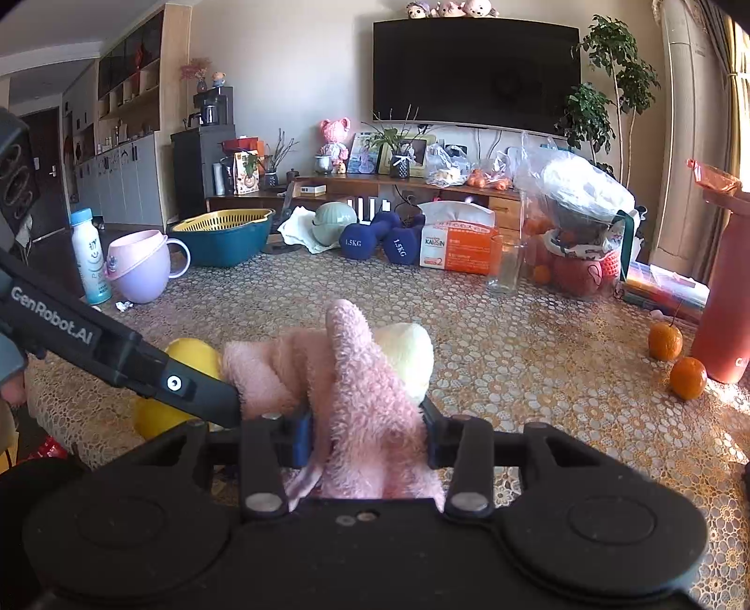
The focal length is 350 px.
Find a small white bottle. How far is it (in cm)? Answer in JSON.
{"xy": [87, 246], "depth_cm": 41.0}
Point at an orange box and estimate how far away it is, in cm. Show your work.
Position in the image: (454, 244)
Edge pixels: (455, 271), (462, 221)
Size in the image = sqrt((462 - 455)^2 + (271 - 221)^2) = 50 px
Real size ≈ 8.1 cm
Distance from the camera = focal length * real size / size in the image = 350 * 8.1 / 50 = 56.7 cm
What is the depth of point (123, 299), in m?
0.46
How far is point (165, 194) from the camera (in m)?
2.62
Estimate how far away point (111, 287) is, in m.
0.47
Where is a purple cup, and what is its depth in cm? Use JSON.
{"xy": [144, 282], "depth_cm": 42.4}
